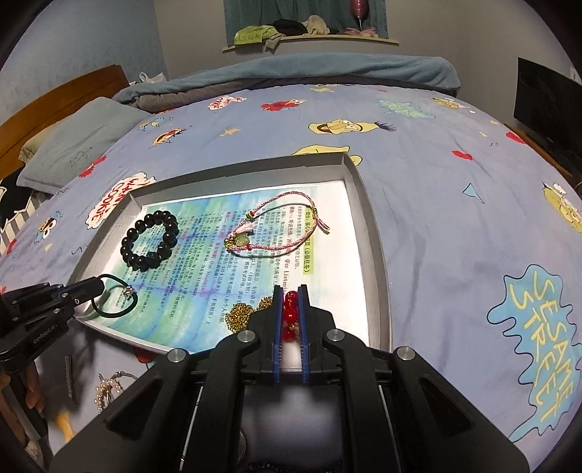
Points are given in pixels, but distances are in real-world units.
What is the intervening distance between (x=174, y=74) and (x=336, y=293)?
100.79 inches

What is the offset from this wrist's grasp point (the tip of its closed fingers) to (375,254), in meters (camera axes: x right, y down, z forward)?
(0.053, -0.027, 0.001)

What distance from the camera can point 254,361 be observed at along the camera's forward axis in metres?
0.066

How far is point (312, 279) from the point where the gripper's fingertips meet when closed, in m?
0.032

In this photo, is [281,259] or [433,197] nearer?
[281,259]

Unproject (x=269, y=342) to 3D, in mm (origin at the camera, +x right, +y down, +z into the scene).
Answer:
(-7, 38, 74)

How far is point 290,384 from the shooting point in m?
0.108

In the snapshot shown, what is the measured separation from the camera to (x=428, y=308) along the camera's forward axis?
0.122 m

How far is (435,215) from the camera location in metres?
0.179

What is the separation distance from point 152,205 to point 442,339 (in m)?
0.342

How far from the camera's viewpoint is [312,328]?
8.1 centimetres

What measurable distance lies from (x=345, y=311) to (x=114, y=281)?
22.7 cm

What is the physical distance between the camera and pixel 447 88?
0.632 metres

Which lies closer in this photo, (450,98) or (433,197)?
(433,197)

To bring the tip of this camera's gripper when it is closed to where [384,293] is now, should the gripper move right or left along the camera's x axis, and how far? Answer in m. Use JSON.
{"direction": "right", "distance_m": 0.049}

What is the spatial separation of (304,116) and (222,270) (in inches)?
15.83

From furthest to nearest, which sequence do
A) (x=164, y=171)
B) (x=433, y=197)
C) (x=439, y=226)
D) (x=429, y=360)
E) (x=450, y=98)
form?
(x=450, y=98) → (x=164, y=171) → (x=433, y=197) → (x=439, y=226) → (x=429, y=360)

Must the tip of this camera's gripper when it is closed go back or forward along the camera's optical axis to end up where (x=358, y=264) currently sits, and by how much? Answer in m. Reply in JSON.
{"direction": "forward", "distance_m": 0.028}

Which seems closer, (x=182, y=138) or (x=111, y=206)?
(x=111, y=206)

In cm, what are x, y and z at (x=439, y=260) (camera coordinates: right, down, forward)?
(11.8, 1.7, 14.5)

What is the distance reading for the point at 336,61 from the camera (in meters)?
0.736

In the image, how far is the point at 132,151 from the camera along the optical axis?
1.668ft

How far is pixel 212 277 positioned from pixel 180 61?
246.2 cm

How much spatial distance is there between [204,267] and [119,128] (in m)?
1.004

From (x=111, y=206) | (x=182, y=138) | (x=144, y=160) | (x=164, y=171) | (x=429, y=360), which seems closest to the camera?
(x=429, y=360)

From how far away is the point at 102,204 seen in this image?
0.314 meters

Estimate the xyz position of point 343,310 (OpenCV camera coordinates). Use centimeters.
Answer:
(3.5, 4.6, 13.5)
